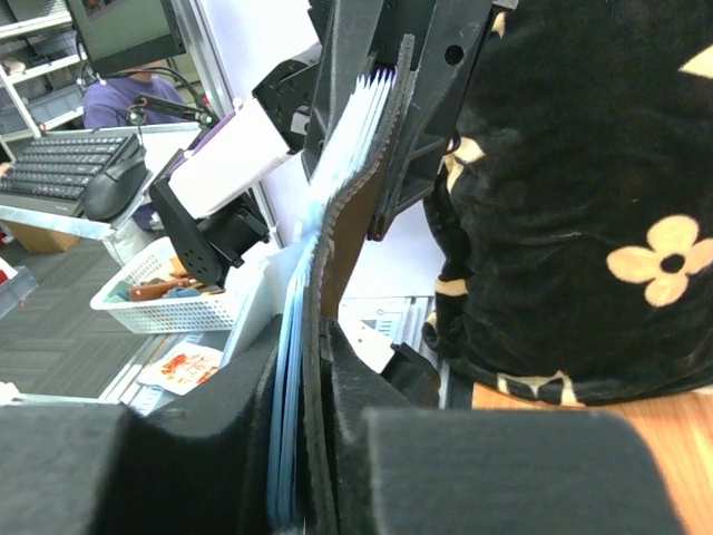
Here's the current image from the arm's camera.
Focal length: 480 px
the spot at (x=692, y=232) depth estimate: 46.3 centimeters.
the spot at (x=430, y=243) depth estimate: 78.7 centimeters.
the spot at (x=118, y=305) depth estimate: 86.1 centimeters.
the spot at (x=431, y=71) depth estimate: 18.8 centimeters.
the spot at (x=10, y=61) depth estimate: 354.0 centimeters.
the spot at (x=82, y=302) depth estimate: 291.4 centimeters.
